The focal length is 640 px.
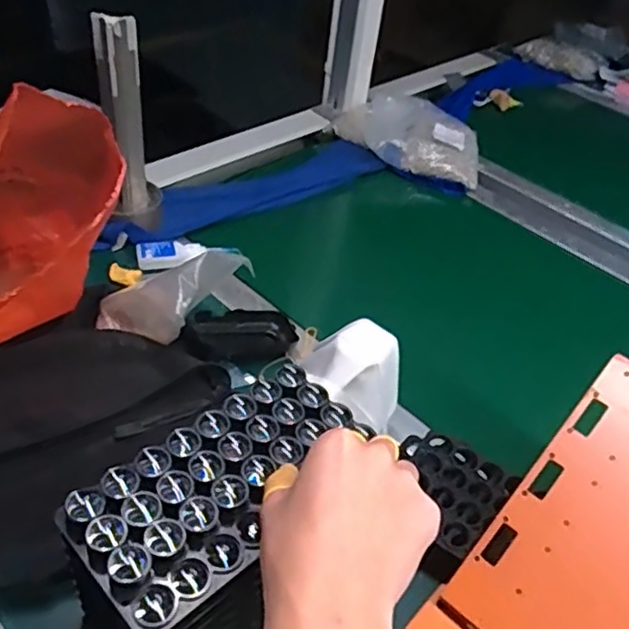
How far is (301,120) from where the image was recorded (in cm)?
106.6

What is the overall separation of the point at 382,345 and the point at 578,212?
1.865ft

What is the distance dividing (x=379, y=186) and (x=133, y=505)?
72.3 centimetres

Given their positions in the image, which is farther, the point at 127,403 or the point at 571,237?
the point at 571,237

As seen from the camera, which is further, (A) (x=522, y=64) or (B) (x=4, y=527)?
(A) (x=522, y=64)

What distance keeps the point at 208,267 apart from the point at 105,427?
6.70 inches

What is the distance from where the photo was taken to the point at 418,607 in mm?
466

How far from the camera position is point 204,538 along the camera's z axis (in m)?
0.373

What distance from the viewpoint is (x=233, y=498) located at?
1.271 feet

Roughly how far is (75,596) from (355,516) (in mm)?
289

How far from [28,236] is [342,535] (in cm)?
53.4

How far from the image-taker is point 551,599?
1.457ft

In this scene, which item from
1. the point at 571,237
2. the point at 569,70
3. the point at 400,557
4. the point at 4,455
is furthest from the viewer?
the point at 569,70

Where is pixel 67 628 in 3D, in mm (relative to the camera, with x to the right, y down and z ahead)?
(-181, 231, 463)

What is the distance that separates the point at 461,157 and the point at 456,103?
280 millimetres

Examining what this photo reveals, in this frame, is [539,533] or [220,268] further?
[220,268]

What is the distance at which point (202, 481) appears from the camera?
0.393 meters

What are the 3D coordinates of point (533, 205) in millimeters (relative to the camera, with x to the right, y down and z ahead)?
(325, -161, 956)

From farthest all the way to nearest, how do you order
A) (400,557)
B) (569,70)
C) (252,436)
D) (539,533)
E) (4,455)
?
(569,70), (4,455), (539,533), (252,436), (400,557)

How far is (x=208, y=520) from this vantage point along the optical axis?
37.6cm

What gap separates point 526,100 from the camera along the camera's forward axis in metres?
1.271

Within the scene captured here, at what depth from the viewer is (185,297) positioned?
56.7 cm

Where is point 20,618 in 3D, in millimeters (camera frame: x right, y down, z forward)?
(-215, 222, 460)
